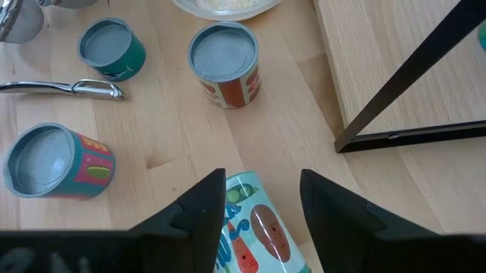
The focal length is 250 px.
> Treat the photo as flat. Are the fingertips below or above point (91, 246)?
above
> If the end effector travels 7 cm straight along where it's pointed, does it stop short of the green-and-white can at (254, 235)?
no
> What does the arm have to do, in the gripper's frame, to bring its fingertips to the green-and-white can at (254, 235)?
left: 0.3 cm / down: 6.4 cm / forward: 3.5 cm
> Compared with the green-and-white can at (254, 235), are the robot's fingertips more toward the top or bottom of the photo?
top
